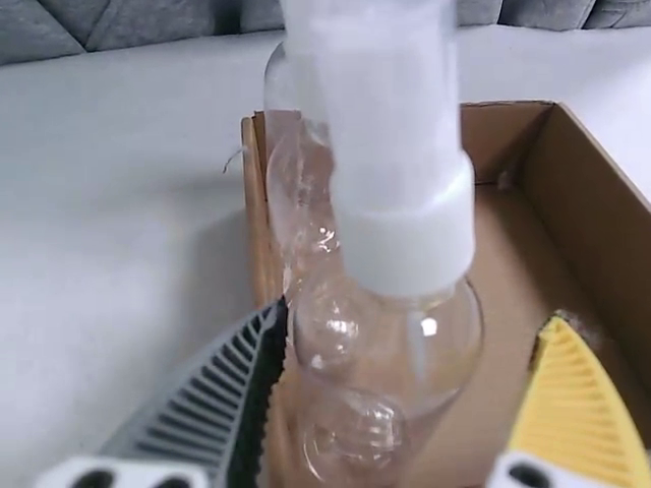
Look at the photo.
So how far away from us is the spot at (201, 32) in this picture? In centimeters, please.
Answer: 38.6 centimeters
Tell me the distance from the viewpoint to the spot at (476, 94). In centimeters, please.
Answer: 37.6 centimeters
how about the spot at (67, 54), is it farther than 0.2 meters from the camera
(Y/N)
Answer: Y
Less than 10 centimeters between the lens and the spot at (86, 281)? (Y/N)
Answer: N
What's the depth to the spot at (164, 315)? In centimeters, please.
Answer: 21.0 centimeters
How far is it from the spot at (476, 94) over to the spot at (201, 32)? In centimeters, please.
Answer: 23.4 centimeters
